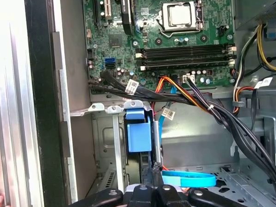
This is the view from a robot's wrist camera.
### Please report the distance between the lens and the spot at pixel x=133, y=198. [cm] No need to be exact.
10 cm

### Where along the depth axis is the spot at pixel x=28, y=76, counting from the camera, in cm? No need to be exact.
33 cm

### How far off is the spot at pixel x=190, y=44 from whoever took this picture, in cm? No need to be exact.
30 cm

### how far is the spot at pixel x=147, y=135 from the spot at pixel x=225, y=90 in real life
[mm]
209 mm

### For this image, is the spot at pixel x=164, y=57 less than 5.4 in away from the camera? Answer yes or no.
no

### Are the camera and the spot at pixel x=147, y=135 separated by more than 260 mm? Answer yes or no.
no

